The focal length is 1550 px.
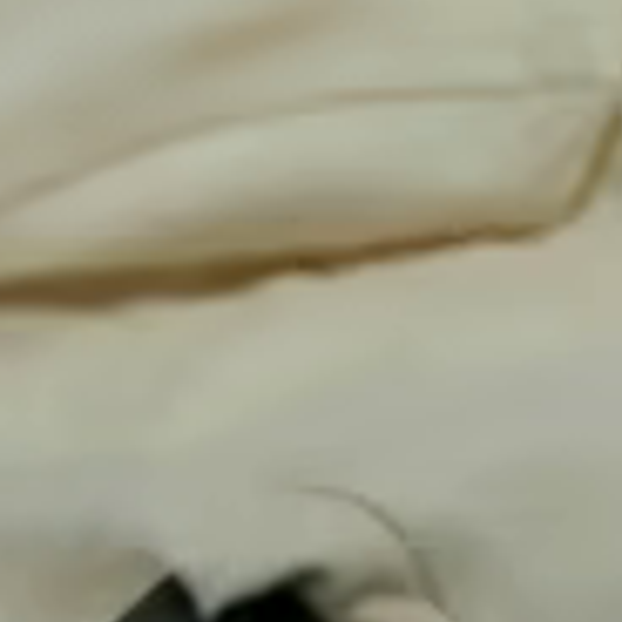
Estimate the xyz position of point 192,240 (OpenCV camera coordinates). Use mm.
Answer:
(-25, -15, 326)

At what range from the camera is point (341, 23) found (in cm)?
32.7

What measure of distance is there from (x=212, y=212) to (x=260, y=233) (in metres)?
0.011

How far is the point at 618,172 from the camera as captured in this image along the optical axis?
1.056 feet

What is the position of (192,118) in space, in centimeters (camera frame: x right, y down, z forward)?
(-2.5, -4.1, 33.0)

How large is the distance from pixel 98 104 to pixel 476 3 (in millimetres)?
83

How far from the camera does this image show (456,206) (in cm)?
32.0

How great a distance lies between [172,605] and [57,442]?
153 millimetres

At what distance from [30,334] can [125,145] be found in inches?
1.82

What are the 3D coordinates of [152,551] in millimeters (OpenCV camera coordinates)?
(-33, 50, 320)

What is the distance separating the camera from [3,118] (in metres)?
0.335

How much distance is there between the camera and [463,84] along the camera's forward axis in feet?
1.058

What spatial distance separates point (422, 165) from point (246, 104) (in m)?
0.040

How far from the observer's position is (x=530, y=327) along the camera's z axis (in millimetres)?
313

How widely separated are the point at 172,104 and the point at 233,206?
2.7cm

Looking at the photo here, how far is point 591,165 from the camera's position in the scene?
1.050 feet

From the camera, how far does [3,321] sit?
1.107 feet

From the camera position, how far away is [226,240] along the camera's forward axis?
1.066 ft
